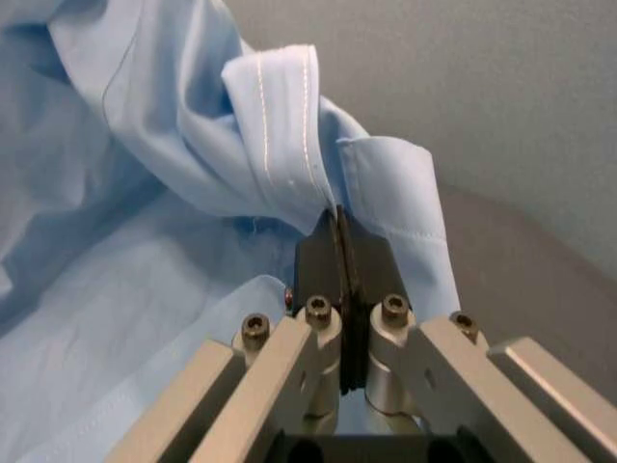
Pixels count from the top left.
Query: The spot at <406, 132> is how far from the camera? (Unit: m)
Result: 0.42 m, roughly.
